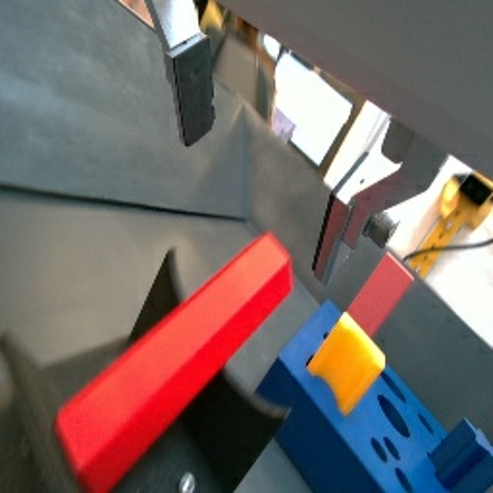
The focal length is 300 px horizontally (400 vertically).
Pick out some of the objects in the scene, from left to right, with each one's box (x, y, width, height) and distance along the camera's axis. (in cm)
1. red rectangular block: [54, 235, 239, 256]; 14.4 cm
2. blue block with holes: [258, 302, 189, 191]; 29.8 cm
3. yellow plastic block: [308, 312, 77, 104]; 28.3 cm
4. red rectangular block: [347, 252, 67, 85]; 38.3 cm
5. blue plastic block: [429, 420, 64, 73]; 29.4 cm

